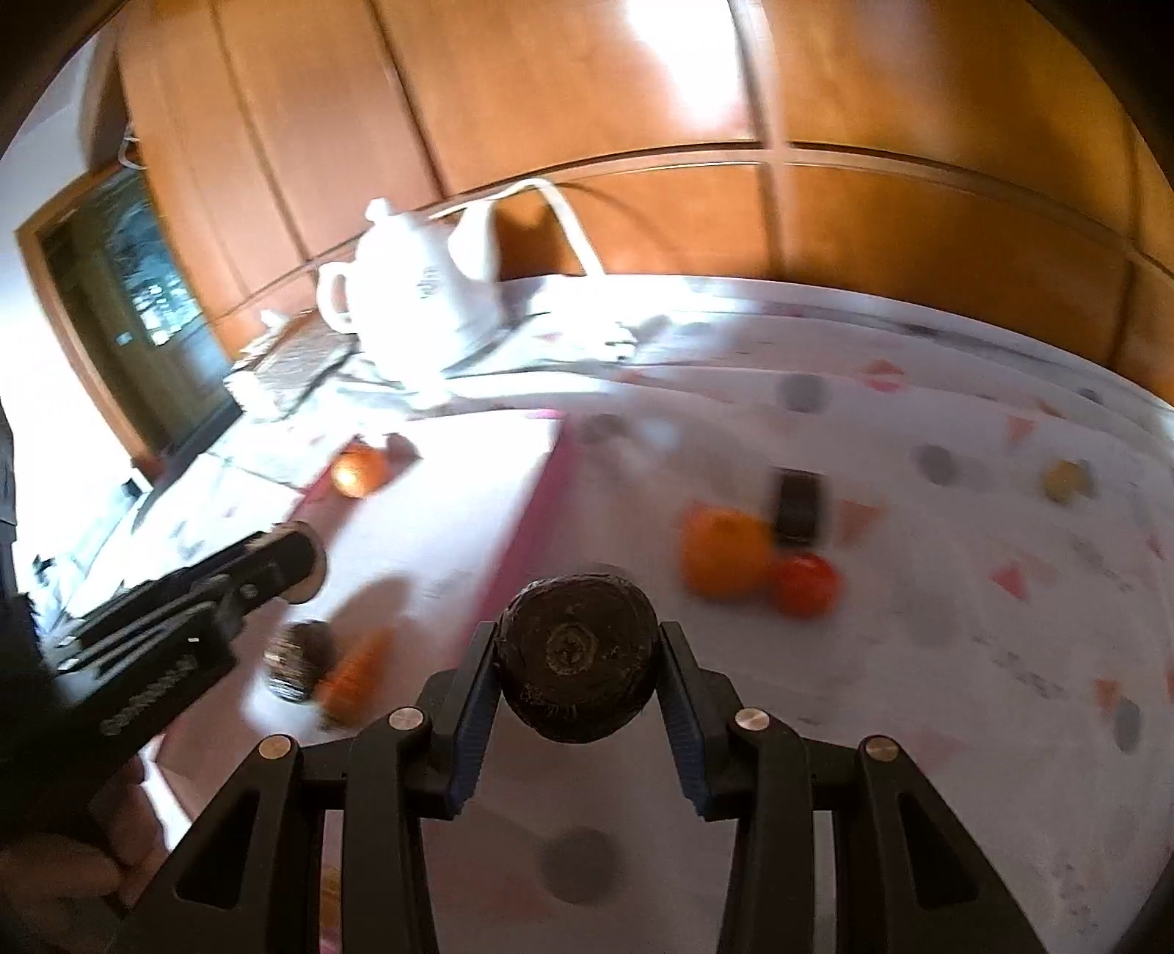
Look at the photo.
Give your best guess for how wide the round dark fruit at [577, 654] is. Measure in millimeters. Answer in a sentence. A grasp on the round dark fruit at [577, 654] requires a jaw opening of about 39 millimeters.
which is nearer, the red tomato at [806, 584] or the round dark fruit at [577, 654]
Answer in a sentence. Of the two, the red tomato at [806, 584] and the round dark fruit at [577, 654], the one nearest the camera is the round dark fruit.
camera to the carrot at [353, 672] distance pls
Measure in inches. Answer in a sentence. The carrot at [353, 672] is at a depth of 7.4 inches.
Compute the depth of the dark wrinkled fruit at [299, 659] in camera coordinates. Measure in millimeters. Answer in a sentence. The range from the camera to the dark wrinkled fruit at [299, 659] is 187 millimeters.
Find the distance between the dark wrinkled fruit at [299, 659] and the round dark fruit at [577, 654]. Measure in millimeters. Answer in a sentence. The straight-line distance between the dark wrinkled fruit at [299, 659] and the round dark fruit at [577, 654] is 166 millimeters.
